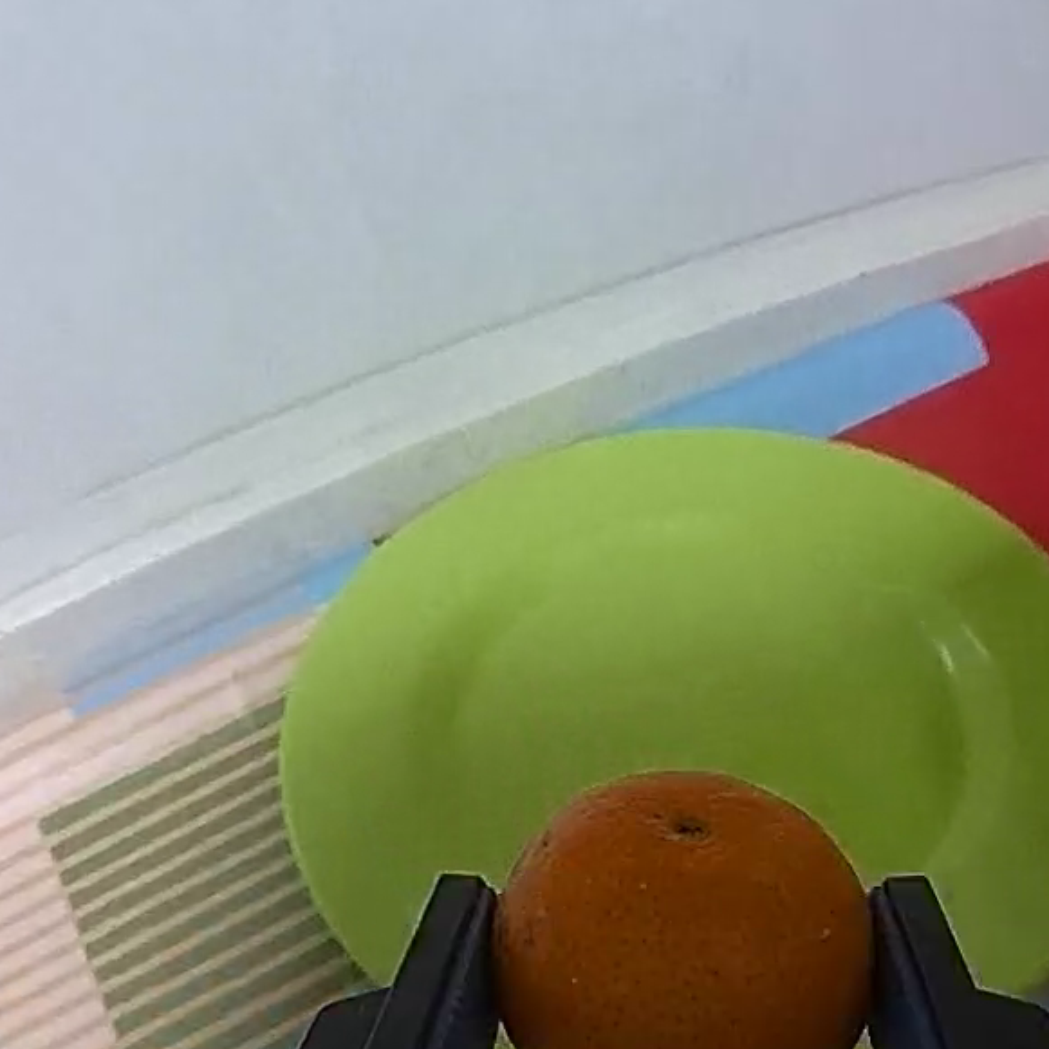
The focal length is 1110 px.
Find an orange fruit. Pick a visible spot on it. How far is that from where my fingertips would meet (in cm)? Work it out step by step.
Where the fingertips would meet: at (679, 910), depth ≈ 13.1 cm
Orange fruit: at (677, 932), depth ≈ 9.7 cm
Ahead = object depth - fingertip depth = 9.7 - 13.1 = -3.4 cm
Right of the fingertips ≈ 0.0 cm
Down from the fingertips ≈ -0.7 cm
Straight-line distance = √(ahead² + right² + down²) = √((-3.4)² + 0.0² + (-0.7)²) = 3.5 cm
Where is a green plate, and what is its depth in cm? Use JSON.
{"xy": [818, 623], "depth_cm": 31.5}
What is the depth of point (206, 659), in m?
0.299
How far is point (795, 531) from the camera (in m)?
0.335
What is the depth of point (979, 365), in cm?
41.0
